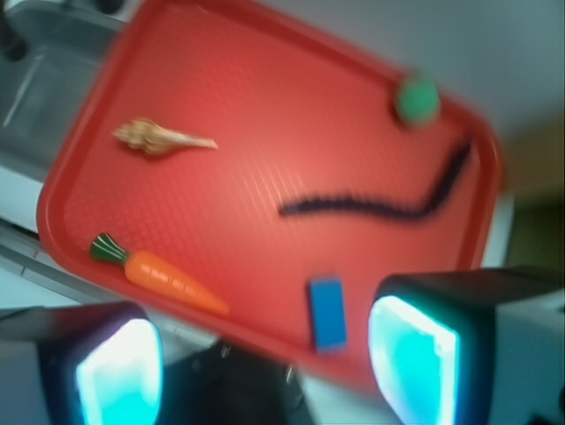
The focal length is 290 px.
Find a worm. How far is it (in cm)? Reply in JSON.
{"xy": [379, 205], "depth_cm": 28.7}
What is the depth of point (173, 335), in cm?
25.5
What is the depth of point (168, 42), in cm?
27.5
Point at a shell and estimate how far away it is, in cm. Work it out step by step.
Position in the image: (158, 138)
Edge pixels: (161, 155), (168, 129)
Size in the image = √((168 − 161)² + (155 − 129)²) = 27 px
Real size ≈ 2.3 cm
Depth = focal length × real size / size in the image = 290 × 2.3 / 27 = 24.7 cm
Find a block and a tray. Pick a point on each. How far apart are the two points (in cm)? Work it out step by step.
Block: at (329, 311), depth ≈ 26.4 cm
Tray: at (80, 176), depth ≈ 25.6 cm
Difference across the image ≈ 25.6 cm
Depth difference = 26.4 − 25.6 = 0.8 cm
Total distance = √(difference across the image² + depth difference²) = √(25.6² + 0.8²) = 25.6 cm
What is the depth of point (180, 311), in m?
0.247
